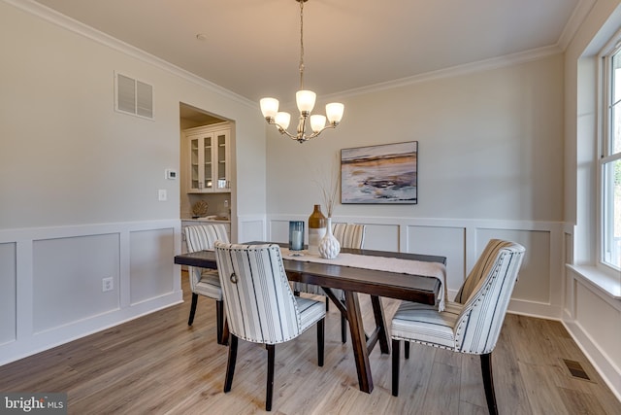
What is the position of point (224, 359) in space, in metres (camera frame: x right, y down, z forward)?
(-0.62, 1.09, 2.14)

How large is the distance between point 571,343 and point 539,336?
20 centimetres

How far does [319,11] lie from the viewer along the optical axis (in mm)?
2207

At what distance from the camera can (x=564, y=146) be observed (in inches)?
107

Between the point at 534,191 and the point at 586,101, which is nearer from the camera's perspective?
the point at 586,101

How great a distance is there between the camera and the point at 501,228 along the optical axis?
2.98 m

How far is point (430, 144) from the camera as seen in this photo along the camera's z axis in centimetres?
333

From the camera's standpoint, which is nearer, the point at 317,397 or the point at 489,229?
the point at 317,397

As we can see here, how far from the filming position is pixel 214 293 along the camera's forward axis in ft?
7.73

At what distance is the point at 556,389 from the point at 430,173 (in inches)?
84.5

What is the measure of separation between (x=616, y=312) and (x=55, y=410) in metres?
3.24

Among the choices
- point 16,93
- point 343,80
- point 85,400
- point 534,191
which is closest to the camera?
point 85,400

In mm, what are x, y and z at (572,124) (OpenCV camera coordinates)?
(2204, -693, 2494)

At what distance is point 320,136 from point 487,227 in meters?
2.26

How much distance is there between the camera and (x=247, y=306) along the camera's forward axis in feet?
5.25

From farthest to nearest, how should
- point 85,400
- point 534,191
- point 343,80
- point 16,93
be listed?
point 343,80 > point 534,191 > point 16,93 > point 85,400

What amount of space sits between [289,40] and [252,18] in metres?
0.40

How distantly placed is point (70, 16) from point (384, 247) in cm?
364

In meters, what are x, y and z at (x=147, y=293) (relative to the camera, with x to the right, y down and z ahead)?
(-1.64, 0.86, 2.97)

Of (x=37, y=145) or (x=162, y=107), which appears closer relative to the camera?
(x=37, y=145)

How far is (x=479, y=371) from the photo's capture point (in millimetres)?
1967

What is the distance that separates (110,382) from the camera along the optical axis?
1.85 metres

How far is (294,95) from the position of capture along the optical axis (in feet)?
12.9
